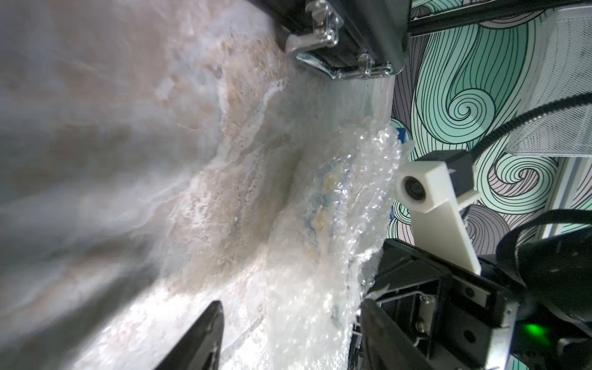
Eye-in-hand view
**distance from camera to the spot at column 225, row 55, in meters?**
About 0.114 meters

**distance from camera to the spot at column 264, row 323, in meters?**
About 0.172 meters

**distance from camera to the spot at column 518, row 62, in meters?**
About 0.513 meters

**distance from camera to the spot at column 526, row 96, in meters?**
About 0.511 meters

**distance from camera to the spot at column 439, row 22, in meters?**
About 0.558 meters

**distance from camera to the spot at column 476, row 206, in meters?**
About 0.615 meters

